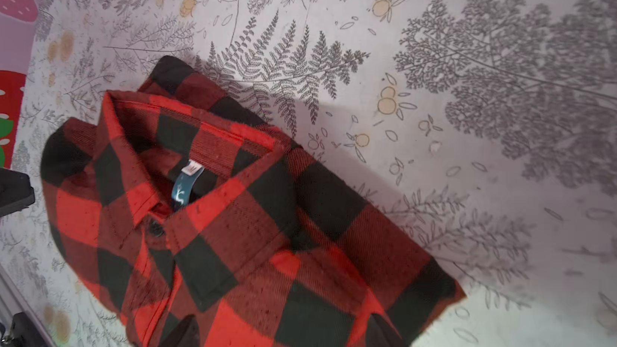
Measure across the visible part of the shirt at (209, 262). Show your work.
True span ≈ 18.9 cm
Opposite edges: (130, 341), (314, 159)
Span in pixels = sqrt((314 - 130)^2 + (341 - 159)^2) = 259 px
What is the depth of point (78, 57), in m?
0.334
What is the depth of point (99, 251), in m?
0.203
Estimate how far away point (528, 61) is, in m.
0.129
